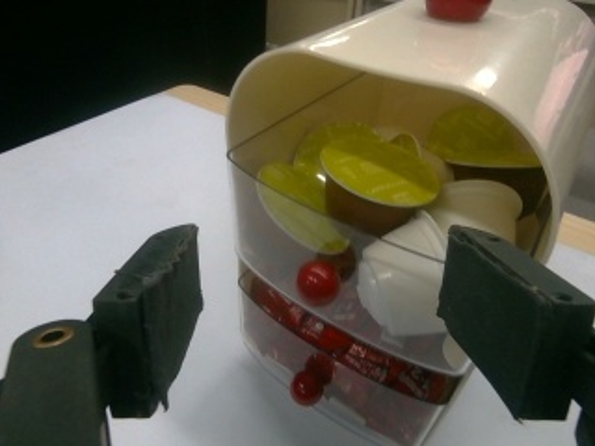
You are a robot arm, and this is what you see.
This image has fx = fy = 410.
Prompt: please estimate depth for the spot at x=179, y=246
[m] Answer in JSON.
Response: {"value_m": 0.086}

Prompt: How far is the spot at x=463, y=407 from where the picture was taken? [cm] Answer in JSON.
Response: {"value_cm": 26.0}

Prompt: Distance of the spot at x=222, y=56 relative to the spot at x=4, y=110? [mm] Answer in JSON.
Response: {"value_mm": 732}

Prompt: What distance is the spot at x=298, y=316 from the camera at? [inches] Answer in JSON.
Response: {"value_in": 7.7}

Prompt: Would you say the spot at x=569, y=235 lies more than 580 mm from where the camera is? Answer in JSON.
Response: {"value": false}

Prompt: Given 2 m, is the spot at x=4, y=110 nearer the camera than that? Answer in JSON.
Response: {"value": true}

